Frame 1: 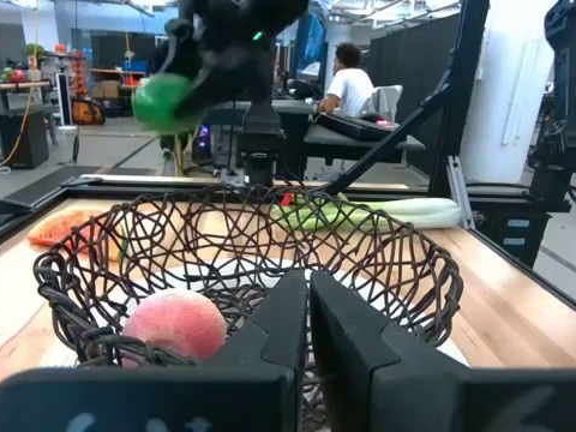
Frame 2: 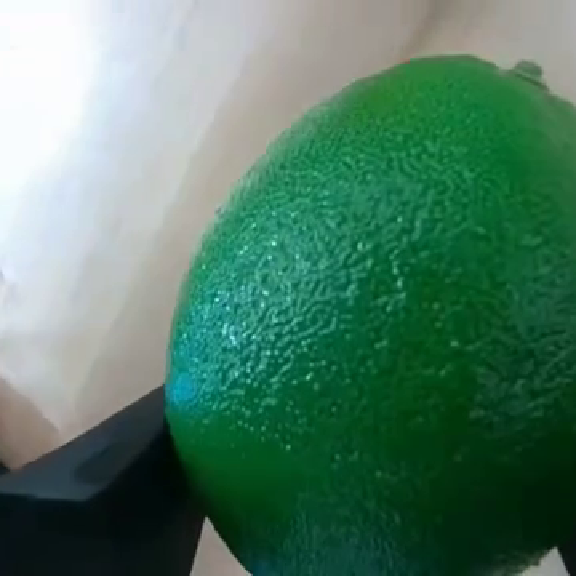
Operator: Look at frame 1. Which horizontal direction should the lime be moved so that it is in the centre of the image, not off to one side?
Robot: Right
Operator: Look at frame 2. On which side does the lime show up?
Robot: Right
